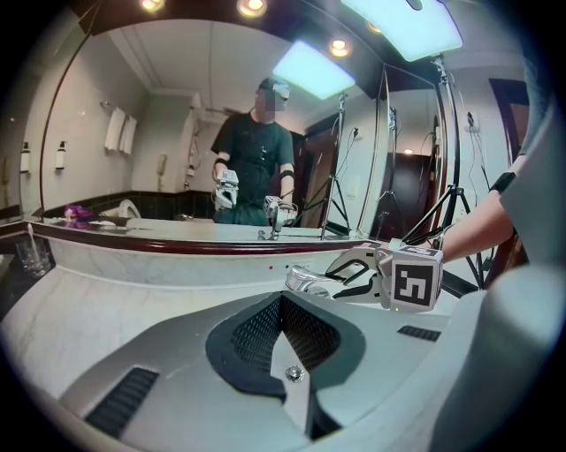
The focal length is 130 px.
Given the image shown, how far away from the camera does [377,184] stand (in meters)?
0.798

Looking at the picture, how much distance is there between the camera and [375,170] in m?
0.806

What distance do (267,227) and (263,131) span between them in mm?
657

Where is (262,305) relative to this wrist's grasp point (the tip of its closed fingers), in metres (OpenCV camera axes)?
(-0.022, 0.005, -0.025)

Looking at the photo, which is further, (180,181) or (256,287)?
(180,181)

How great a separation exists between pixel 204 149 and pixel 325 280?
7.431 feet

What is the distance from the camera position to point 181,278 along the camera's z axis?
27.2 centimetres

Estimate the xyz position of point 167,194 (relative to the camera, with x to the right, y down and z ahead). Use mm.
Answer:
(-1348, -350, 1279)

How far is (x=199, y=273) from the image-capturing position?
288 millimetres

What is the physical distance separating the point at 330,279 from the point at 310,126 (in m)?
2.073

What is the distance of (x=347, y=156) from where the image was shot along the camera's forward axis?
39.37 inches

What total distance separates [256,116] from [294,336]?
1.026m

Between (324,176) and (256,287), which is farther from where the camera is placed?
(324,176)

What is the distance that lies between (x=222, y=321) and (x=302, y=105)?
2.143 metres

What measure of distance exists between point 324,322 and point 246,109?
92.44 inches

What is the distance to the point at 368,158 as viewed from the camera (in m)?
0.853

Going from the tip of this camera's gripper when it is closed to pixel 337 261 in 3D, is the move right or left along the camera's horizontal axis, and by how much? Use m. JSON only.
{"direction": "right", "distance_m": 0.104}

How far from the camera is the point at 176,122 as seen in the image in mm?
1064

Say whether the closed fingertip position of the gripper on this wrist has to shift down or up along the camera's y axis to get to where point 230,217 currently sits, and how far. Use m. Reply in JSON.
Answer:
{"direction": "up", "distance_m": 0.097}

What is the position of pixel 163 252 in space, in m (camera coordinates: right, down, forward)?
(-0.265, 0.063, 0.237)

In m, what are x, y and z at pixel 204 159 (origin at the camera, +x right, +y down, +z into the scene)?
(-1.159, -0.983, 1.738)

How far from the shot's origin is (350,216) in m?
0.967

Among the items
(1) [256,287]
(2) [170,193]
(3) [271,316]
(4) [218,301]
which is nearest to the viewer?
(3) [271,316]

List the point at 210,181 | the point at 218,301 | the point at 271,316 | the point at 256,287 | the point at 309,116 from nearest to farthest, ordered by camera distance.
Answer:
the point at 271,316
the point at 218,301
the point at 256,287
the point at 309,116
the point at 210,181

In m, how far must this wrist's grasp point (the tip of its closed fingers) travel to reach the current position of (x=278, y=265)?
0.277

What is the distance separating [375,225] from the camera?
31.70 inches
